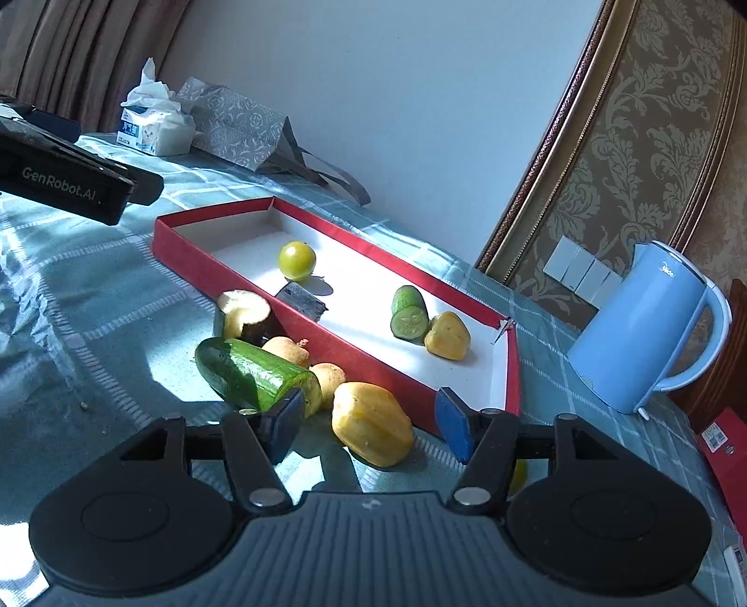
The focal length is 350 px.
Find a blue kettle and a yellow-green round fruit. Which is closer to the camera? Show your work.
Blue kettle: pixel (626, 353), depth: about 38.0 cm
Yellow-green round fruit: pixel (297, 257), depth: about 29.6 cm
Compare the depths: 29.6 < 38.0
Closer: yellow-green round fruit
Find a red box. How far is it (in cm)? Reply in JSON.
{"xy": [252, 222], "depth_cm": 37.3}
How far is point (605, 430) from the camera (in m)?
0.329
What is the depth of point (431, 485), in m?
0.188
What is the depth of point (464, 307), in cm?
38.0
